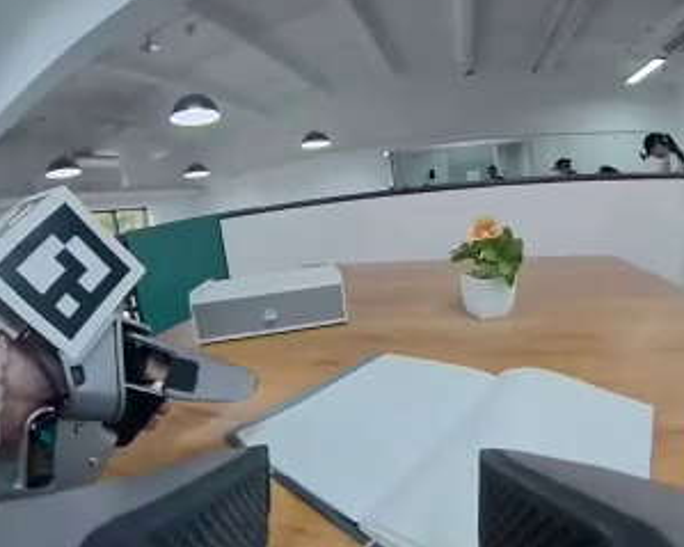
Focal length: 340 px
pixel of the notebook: <449, 435>
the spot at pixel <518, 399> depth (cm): 26.5
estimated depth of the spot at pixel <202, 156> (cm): 653.7
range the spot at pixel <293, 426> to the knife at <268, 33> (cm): Not in the image
